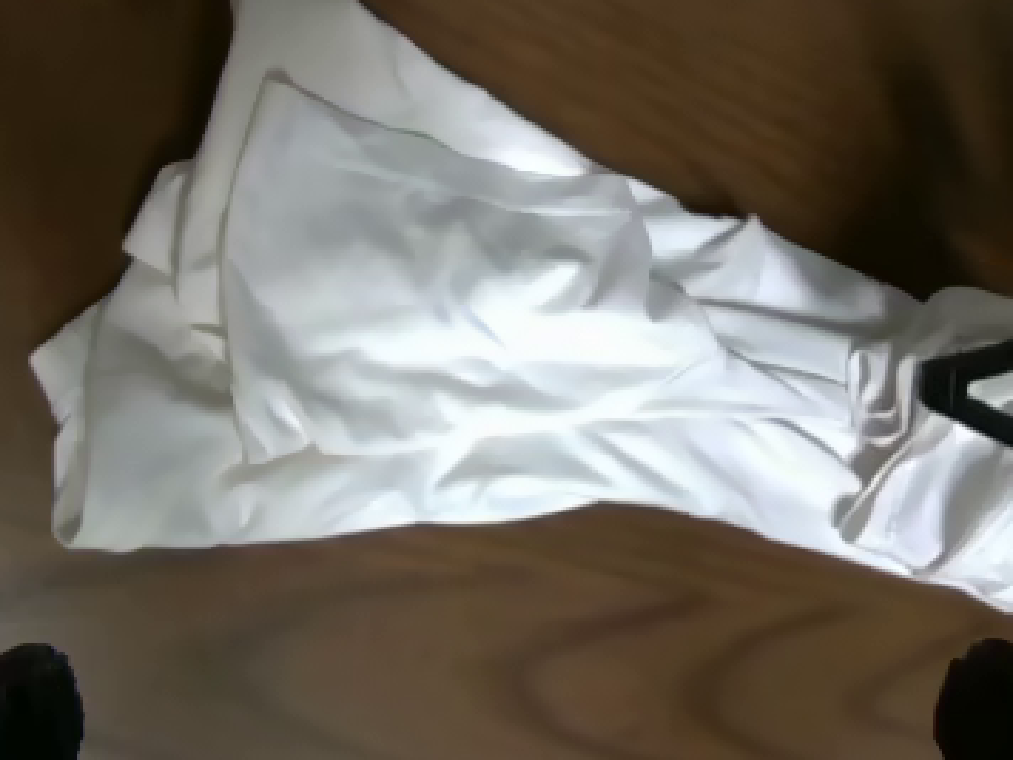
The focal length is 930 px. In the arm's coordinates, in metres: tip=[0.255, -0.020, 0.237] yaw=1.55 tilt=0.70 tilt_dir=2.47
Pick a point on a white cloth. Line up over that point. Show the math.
White cloth: at (428, 328)
Spot straight below the gripper: (186, 515)
Error right in the image ≈ 0.081 m
Error up in the image ≈ 0.067 m
Image right, in the arm's axes = (cos(yaw), sin(yaw)) = (cos(1.55), sin(1.55)) = (0.021, 1.000)
Image up, in the arm's axes = (-sin(yaw), cos(yaw)) = (-1.000, 0.021)
Move = error right · image right + error up · image up = 0.081 · (0.021, 1.000) + 0.067 · (-1.000, 0.021) = (-0.065, 0.082) m
New position = tip + move = (0.255, -0.020) + (-0.065, 0.082) = (0.190, 0.062) m
Distance to move = √((-0.065)² + 0.082²) = 0.105 m
Lined up already (within 0.02 m)? 0.105 ≥ 0.02, so no
